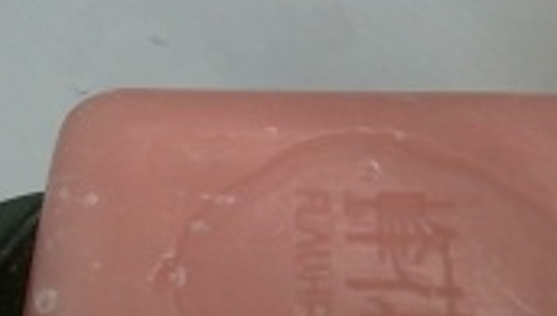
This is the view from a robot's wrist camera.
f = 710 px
### Quick one: depth of pixel (317, 314)?
A. 22.9 centimetres
B. 12.7 centimetres
C. 7.1 centimetres
C.

### Quick one: depth of pixel (17, 161)?
A. 16.2 centimetres
B. 9.1 centimetres
A.

### Quick one: depth of pixel (229, 216)?
A. 7.7 centimetres
B. 4.2 centimetres
A.

### Quick one: depth of pixel (96, 24)?
A. 83.4 centimetres
B. 39.0 centimetres
C. 18.3 centimetres
C.

### Quick one: depth of pixel (171, 164)?
A. 14.0 centimetres
B. 8.0 centimetres
B.

### Quick one: depth of pixel (105, 76)?
A. 17.2 centimetres
B. 5.2 centimetres
C. 9.5 centimetres
D. 31.3 centimetres
A.

